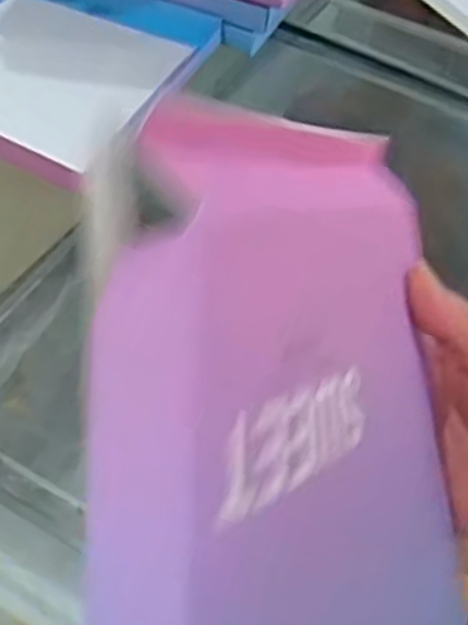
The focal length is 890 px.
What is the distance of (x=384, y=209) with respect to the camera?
37.0 cm

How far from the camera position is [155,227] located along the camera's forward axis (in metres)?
0.204

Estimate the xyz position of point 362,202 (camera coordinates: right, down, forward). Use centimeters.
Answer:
(5.0, -4.3, 35.1)

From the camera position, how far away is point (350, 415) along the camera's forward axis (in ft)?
0.932

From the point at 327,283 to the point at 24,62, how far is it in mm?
571

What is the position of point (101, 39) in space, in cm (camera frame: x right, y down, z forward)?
(-11.8, -24.2, 79.1)

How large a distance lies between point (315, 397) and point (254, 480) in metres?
0.041

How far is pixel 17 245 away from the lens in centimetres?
134.3

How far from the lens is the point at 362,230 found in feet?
1.113

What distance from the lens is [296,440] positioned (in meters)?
0.249

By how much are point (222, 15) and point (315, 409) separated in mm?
594

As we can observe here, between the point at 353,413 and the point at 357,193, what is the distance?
0.336 ft

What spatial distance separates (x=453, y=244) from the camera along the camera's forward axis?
1.046 meters

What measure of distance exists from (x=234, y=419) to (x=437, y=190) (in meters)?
0.831

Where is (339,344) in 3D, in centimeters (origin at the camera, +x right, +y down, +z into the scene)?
(3.4, 1.0, 28.6)

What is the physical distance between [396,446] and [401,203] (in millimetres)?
114

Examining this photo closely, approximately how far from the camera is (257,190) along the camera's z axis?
251mm

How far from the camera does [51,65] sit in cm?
77.1
